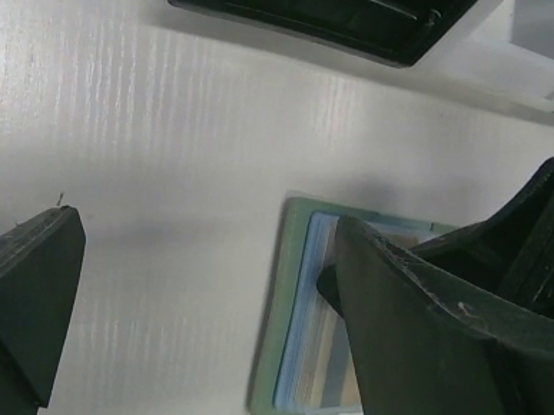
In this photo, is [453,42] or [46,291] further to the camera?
[453,42]

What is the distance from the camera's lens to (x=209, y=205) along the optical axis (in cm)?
24.3

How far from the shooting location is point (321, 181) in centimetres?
27.5

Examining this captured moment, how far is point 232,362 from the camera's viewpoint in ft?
0.857

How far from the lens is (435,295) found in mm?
93

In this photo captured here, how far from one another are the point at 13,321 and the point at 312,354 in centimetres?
19.7

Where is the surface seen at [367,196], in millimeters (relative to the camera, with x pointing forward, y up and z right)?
(292, 6, 45)

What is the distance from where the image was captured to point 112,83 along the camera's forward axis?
8.30 inches

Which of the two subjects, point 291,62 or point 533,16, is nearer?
point 291,62

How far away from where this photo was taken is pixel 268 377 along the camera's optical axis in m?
0.270

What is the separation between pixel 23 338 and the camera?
10.6 centimetres

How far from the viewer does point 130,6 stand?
0.688 ft

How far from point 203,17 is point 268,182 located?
78 millimetres

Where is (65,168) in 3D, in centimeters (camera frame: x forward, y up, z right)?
(20.6, 1.5, -8.0)

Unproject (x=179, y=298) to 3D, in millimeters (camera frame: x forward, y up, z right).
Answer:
(241, -38, -42)

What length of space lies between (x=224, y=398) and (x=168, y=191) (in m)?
0.100

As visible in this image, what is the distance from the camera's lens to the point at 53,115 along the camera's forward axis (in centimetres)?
20.0

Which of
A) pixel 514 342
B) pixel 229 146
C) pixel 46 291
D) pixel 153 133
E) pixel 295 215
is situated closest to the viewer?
pixel 514 342

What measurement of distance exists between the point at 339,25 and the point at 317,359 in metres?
0.158

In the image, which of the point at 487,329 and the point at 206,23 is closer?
the point at 487,329

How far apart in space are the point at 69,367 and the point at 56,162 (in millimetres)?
81

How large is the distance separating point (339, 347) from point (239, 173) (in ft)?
0.342

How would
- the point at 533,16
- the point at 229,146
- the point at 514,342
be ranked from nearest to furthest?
1. the point at 514,342
2. the point at 229,146
3. the point at 533,16
